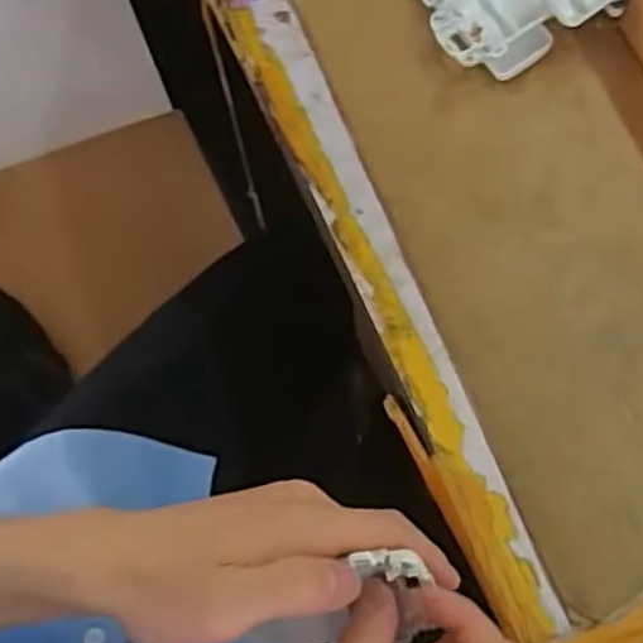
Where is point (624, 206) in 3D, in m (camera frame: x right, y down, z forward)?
(0.185, -0.070, 0.488)

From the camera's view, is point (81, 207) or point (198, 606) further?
point (81, 207)

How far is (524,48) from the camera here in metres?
0.50

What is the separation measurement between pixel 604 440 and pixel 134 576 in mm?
247

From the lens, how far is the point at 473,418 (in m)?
0.45

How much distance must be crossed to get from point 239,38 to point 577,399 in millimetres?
309

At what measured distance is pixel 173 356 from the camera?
2.137 ft

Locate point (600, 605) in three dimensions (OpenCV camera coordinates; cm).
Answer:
(14.2, 14.5, 41.0)

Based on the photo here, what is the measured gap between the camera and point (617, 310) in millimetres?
466

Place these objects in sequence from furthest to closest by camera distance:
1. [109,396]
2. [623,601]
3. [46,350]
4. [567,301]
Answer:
[46,350]
[109,396]
[567,301]
[623,601]

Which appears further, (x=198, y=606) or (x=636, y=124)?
(x=636, y=124)

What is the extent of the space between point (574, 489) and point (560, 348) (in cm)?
8.0

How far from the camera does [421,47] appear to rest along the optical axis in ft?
1.70

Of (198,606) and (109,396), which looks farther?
(109,396)

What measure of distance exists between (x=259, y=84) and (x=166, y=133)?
1.380ft

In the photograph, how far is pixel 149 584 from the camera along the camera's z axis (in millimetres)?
341

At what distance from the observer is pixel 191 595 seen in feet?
1.08

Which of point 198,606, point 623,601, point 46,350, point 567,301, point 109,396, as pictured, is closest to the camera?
point 198,606

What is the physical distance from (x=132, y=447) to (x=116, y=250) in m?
0.39

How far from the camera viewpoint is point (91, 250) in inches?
36.60

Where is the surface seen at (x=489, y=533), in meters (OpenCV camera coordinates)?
(0.089, 0.112, 0.430)

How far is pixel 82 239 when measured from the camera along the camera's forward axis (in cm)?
93.0

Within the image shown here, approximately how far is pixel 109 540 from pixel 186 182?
0.61 m
